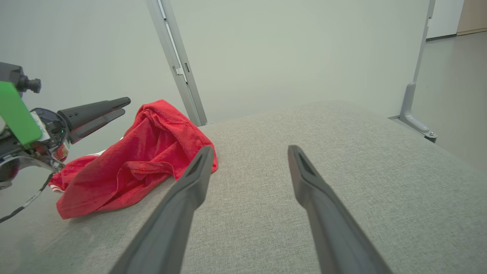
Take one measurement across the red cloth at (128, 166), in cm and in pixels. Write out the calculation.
Actual size ~ 23.7 cm
Edges: (62, 218), (189, 120)
Apparent size = sqrt((189 - 62)**2 + (218 - 120)**2) = 160 px
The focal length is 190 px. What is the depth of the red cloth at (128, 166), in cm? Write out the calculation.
Distance from the camera = focal length * actual size / apparent size = 190 * 23.7 / 160 = 28.1 cm
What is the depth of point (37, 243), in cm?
25.7
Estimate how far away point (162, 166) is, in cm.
29.9
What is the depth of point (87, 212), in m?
0.270
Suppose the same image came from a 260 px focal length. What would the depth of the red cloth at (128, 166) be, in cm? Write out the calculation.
Distance from the camera = focal length * actual size / apparent size = 260 * 23.7 / 160 = 38.5 cm
